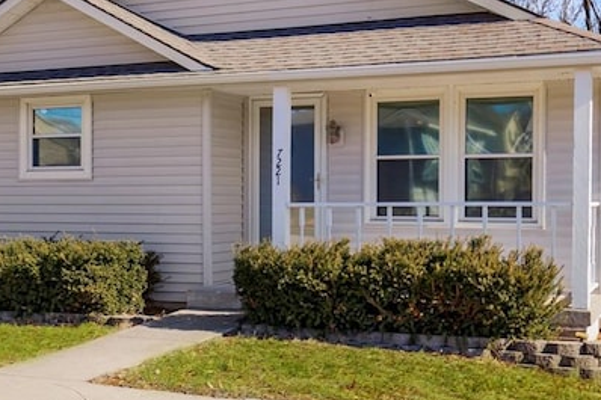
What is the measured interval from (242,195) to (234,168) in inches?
15.7

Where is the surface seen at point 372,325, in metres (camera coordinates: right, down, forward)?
(0.71, 1.24, 8.69)

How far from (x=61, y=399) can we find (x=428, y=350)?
138 inches

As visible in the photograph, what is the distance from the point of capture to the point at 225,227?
11036mm

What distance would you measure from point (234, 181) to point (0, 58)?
13.5 feet

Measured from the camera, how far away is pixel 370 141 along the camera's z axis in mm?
10647

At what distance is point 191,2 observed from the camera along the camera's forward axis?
12.4m

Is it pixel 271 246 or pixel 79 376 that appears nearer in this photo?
pixel 79 376

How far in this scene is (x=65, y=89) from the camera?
1098 centimetres

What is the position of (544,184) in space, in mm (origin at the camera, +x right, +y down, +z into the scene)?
(2748, -174, 9841)

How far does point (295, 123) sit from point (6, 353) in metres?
4.61

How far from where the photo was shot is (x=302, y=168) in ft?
36.4

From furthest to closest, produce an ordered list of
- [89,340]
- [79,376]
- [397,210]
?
[397,210], [89,340], [79,376]

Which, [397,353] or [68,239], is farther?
[68,239]

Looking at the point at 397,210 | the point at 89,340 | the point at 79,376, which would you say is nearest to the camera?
the point at 79,376

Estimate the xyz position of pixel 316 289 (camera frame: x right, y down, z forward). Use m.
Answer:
(0.16, 0.89, 8.77)

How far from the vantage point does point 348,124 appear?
1078 centimetres

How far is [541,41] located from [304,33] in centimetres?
337

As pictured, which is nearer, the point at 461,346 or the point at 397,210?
the point at 461,346

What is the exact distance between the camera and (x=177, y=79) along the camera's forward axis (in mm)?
10326

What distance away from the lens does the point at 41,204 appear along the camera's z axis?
1165cm

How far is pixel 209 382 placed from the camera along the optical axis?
23.3 ft

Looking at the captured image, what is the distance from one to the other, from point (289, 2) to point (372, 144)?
2562 mm
